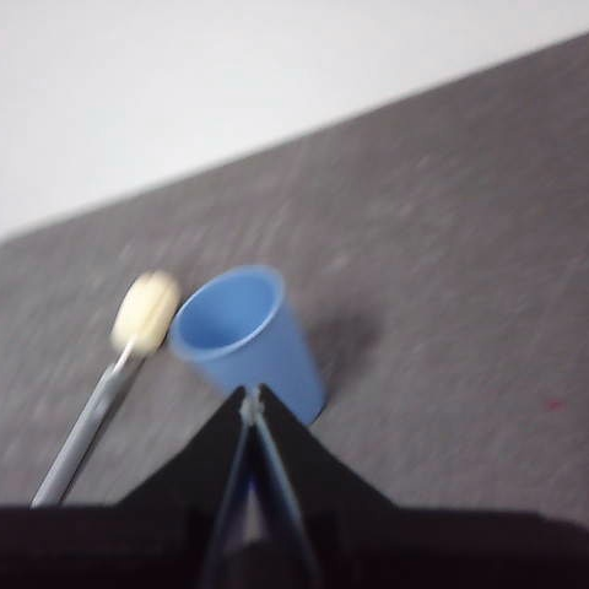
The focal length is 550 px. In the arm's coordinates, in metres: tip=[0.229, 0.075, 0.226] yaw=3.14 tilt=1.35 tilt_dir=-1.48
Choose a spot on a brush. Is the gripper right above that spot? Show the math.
Brush: at (122, 368)
Spot straight below the gripper: below the picture
Offset right in the picture ≈ -0.218 m
Offset up in the picture ≈ 0.302 m
Picture right, in the arm's axes = (cos(yaw), sin(yaw)) = (cos(3.14), sin(3.14)) = (-1.000, 0.002)
Picture up, in the arm's axes = (-sin(yaw), cos(yaw)) = (-0.002, -1.000)
Move = offset right × picture right + offset up × picture up = -0.218 × (-1.000, 0.002) + 0.302 × (-0.002, -1.000) = (0.217, -0.302) m
Goal = tip + move = (0.229, 0.075) + (0.217, -0.302) = (0.446, -0.227) m
Distance to move = √(0.217² + (-0.302)²) = 0.372 m
Lined up (within 0.02 m)? 0.372 ≥ 0.02, so no
